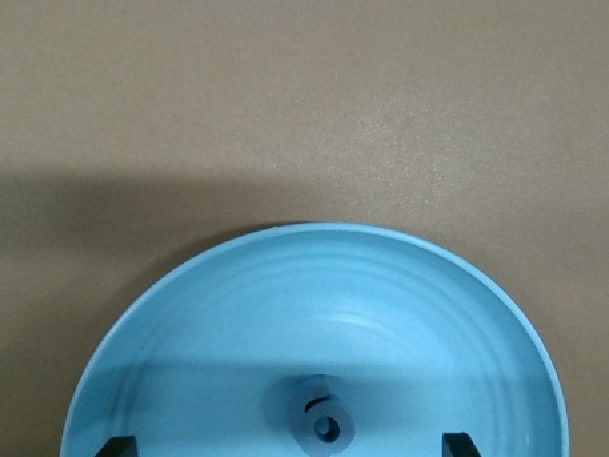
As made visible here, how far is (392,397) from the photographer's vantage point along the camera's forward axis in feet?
0.704

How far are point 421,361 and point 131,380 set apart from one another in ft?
0.386

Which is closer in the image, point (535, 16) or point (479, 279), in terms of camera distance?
point (479, 279)

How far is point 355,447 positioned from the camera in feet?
0.705

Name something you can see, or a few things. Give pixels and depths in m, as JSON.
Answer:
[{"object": "blue plate", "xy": [136, 372], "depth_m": 0.200}]

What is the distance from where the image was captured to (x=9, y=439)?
20.8 cm

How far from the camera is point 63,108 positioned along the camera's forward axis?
20.1 centimetres

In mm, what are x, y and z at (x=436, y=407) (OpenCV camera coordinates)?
(57, 77, 216)

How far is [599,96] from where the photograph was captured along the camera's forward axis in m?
0.215

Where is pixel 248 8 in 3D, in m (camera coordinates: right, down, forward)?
(-0.021, -0.084, 0.203)

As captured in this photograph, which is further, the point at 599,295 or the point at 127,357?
the point at 599,295

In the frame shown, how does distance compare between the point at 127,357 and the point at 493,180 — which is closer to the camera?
the point at 127,357

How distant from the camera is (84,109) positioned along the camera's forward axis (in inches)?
7.93

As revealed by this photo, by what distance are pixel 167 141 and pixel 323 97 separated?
0.063 m

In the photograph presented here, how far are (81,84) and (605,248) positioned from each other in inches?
8.90

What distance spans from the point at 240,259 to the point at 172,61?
3.16 inches

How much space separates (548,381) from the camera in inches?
7.71

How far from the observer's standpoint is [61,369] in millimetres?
208
